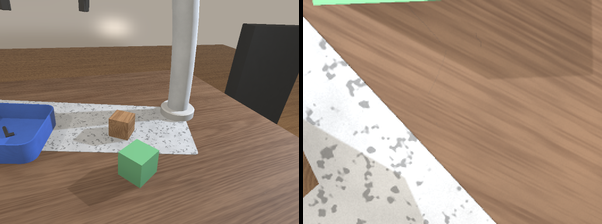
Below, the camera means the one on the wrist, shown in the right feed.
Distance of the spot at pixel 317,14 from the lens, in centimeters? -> about 36 cm
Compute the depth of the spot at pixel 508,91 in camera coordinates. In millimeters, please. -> about 352 mm
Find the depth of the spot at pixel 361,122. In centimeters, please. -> about 36 cm
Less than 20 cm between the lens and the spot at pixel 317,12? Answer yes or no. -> no
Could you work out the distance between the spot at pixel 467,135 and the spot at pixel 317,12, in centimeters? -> about 10 cm
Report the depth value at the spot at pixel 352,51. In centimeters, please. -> about 36 cm
